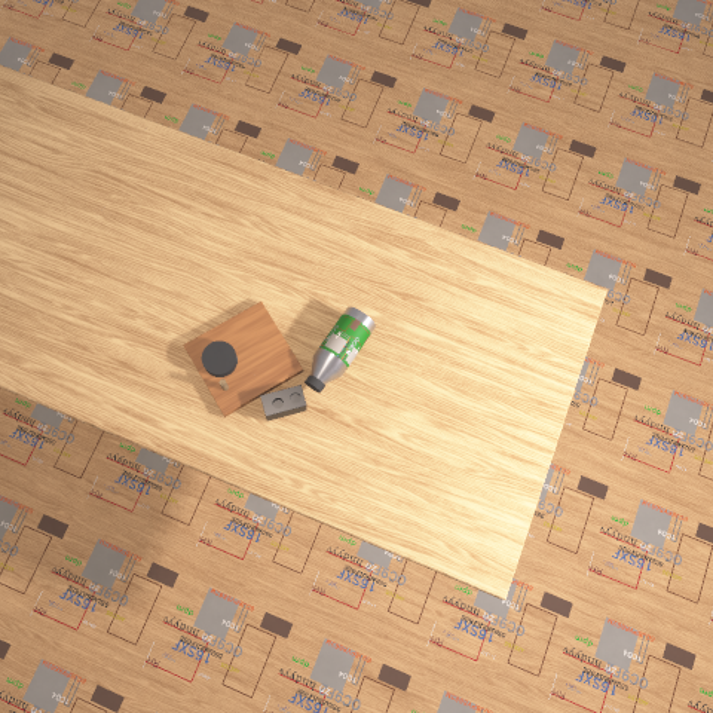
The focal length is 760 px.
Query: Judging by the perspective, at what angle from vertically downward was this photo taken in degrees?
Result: 16
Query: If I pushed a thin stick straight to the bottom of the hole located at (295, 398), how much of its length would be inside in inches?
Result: 0.3
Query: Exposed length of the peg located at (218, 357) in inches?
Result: 0.8
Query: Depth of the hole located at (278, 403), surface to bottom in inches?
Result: 0.6
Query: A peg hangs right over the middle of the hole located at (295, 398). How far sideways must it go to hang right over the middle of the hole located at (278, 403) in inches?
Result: 1.1
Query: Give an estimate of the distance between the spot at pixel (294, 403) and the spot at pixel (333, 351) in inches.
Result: 3.9
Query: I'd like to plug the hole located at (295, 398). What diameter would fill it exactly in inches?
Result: 0.7
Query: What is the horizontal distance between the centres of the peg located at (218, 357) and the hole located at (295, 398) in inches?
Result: 5.3
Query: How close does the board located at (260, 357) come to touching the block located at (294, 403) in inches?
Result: 0.3
